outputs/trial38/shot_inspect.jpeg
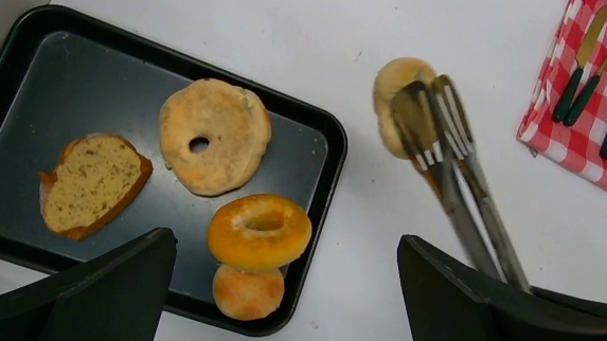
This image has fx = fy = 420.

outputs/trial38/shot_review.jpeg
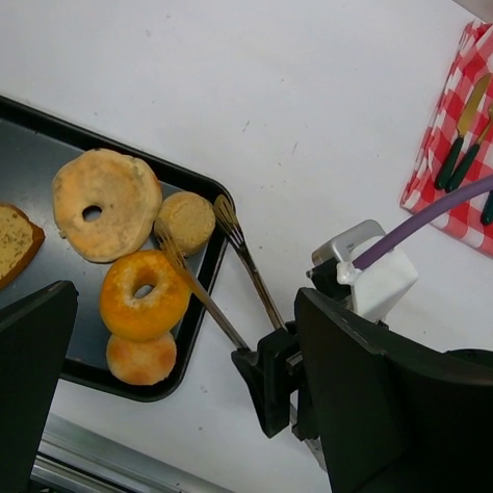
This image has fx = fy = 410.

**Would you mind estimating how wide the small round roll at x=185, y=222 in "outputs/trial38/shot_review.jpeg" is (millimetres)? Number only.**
58

